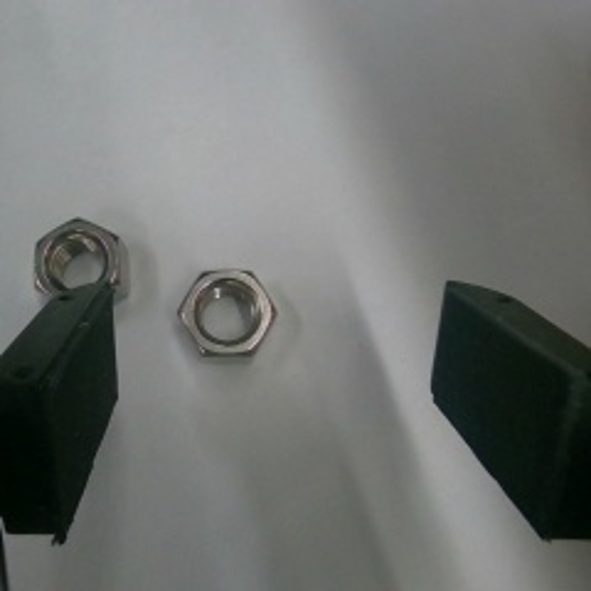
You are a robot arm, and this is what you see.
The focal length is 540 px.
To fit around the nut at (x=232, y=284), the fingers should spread 2.2 cm.
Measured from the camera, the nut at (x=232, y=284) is 12.5 cm away.
